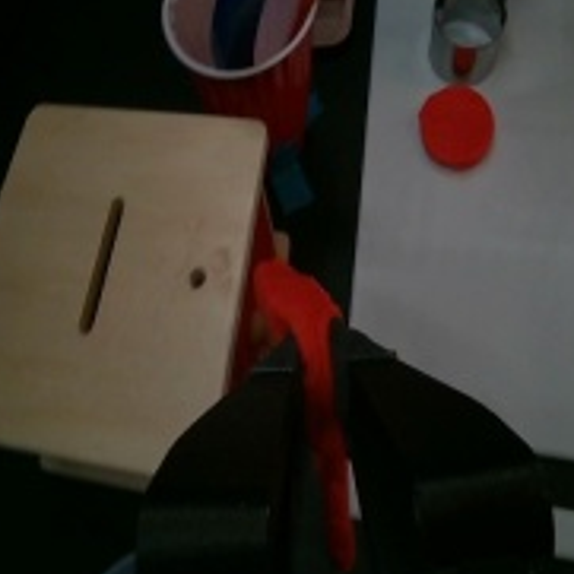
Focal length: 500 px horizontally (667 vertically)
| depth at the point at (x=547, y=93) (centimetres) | 36.8 |
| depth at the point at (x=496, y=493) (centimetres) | 7.1 |
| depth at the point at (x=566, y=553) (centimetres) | 27.9 |
